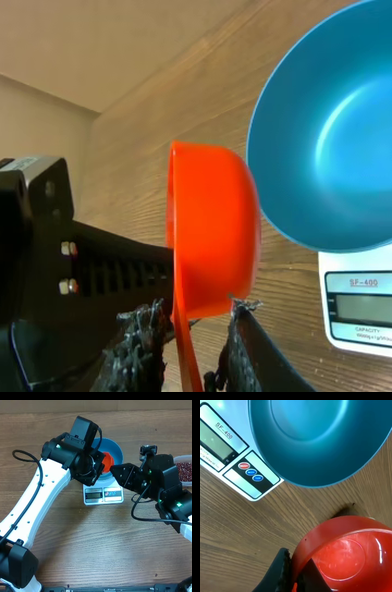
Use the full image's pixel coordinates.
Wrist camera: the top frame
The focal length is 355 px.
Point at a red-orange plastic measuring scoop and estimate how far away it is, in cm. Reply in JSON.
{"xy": [214, 235], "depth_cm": 10.6}
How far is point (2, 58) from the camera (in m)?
0.682
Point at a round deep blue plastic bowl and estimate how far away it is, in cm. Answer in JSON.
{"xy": [377, 120], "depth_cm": 27.3}
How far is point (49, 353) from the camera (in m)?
0.094
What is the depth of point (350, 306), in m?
0.282
